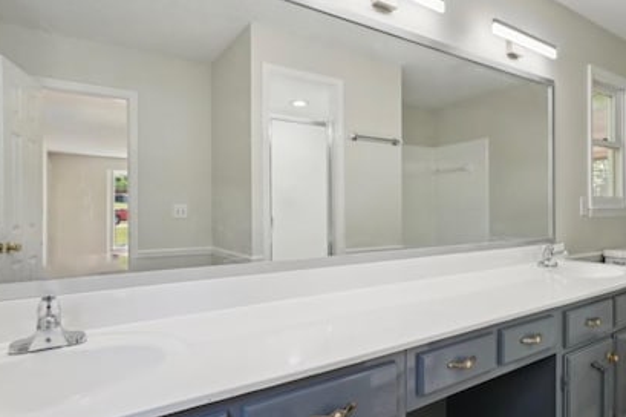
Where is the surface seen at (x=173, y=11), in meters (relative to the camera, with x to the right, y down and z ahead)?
(-0.42, -0.60, 1.24)

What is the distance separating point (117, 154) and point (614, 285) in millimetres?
1975

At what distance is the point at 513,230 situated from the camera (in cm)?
218

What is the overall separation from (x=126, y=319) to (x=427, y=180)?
135 cm

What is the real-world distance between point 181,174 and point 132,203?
0.16 meters

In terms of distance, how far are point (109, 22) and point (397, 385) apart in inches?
49.7

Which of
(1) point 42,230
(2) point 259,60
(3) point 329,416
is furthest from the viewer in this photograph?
(2) point 259,60

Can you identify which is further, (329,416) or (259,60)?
(259,60)

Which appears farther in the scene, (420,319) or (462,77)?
(462,77)

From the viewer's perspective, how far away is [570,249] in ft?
7.94

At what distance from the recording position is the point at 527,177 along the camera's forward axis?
2.26 meters

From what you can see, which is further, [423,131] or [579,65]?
[579,65]

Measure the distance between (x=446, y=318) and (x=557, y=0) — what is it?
228cm

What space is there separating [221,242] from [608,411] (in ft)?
5.72

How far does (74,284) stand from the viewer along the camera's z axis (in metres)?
1.08

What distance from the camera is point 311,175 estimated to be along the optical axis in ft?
4.97

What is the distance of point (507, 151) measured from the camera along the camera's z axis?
218cm

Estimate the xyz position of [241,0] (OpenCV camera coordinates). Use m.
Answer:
(-0.23, -0.68, 1.33)

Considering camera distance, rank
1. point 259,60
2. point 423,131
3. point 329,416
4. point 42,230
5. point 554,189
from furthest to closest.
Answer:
1. point 554,189
2. point 423,131
3. point 259,60
4. point 42,230
5. point 329,416

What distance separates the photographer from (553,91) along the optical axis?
2357mm

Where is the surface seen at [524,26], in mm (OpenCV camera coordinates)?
(1215, -1036, 2214)

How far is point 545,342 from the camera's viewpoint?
135cm

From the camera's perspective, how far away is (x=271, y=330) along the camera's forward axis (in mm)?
1110
